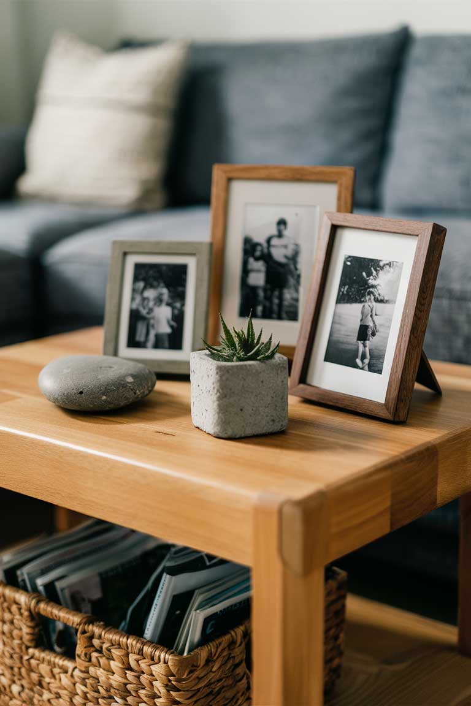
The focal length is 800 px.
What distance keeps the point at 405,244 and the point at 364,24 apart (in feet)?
4.90

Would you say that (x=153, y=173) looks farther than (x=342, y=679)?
Yes

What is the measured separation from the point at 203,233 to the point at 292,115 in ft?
1.78

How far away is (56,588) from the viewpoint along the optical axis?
3.22 ft

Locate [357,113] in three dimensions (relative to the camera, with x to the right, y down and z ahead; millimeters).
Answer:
(297, -581, 1946)

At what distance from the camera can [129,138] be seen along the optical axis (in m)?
2.15

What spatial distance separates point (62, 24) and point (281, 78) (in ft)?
3.46

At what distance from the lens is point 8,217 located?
1980 mm

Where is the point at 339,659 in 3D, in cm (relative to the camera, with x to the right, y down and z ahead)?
(13, 39, 102)

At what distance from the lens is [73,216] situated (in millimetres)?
2033

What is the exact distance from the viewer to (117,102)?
214cm

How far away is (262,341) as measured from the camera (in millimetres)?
1058

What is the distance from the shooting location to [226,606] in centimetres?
89

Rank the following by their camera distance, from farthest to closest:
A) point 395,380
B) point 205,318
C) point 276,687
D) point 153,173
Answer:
point 153,173
point 205,318
point 395,380
point 276,687

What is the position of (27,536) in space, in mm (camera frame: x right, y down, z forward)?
(-409, 362, 1580)

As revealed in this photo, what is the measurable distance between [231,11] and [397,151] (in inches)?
32.2

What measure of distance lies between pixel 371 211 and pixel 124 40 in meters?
1.05

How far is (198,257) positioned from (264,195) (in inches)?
5.0

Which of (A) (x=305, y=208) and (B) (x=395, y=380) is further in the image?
(A) (x=305, y=208)

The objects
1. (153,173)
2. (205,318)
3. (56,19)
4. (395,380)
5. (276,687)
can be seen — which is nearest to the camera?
(276,687)

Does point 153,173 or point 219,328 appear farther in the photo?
point 153,173

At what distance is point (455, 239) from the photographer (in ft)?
4.72

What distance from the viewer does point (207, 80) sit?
7.19 feet
